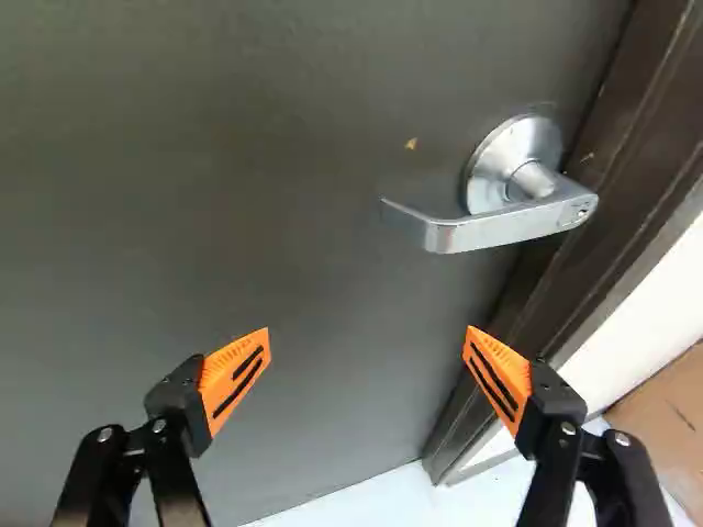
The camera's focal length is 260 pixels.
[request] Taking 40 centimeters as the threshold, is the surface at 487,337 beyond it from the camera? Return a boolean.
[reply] false
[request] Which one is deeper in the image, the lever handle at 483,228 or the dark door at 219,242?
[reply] the dark door
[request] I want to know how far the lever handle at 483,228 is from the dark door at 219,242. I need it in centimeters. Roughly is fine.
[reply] 18 centimeters
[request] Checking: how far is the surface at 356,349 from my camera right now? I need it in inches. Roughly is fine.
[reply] 13 inches
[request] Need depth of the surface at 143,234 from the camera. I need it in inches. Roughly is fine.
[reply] 7 inches
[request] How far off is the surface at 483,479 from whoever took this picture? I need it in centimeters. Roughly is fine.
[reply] 84 centimeters
